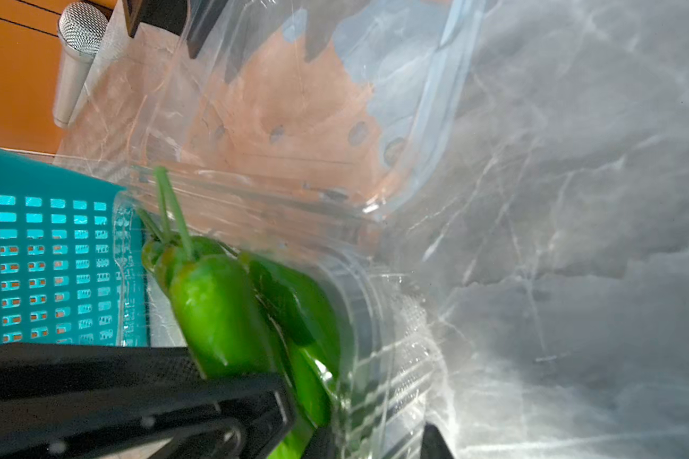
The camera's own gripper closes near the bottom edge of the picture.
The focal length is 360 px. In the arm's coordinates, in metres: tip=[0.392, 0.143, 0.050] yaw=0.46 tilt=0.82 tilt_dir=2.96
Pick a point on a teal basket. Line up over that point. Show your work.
Teal basket: pixel (41, 274)
Where the gripper would land: (450, 397)
Gap right in the picture ≈ -0.284 m
Gap up in the picture ≈ 0.026 m
Picture right, in the arm's axes = (cos(yaw), sin(yaw)) = (cos(0.46), sin(0.46)) = (0.896, 0.444)
Picture up, in the arm's axes = (-sin(yaw), cos(yaw)) = (-0.444, 0.896)
Move = gap right × picture right + gap up × picture up = -0.284 × (0.896, 0.444) + 0.026 × (-0.444, 0.896) = (-0.266, -0.103) m
Goal = tip + move = (0.392, 0.143) + (-0.266, -0.103) = (0.126, 0.040) m
Distance to move = √((-0.266)² + (-0.103)²) = 0.285 m
Lined up already (within 0.02 m)? 0.285 ≥ 0.02, so no
